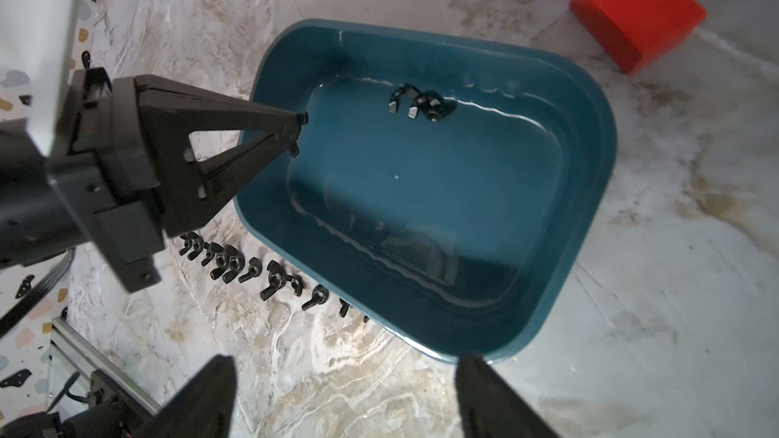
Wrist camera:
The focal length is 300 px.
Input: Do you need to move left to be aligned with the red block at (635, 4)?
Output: nope
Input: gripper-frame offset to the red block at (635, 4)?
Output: right by 6.0 inches, up by 4.0 inches, forward by 5.0 inches
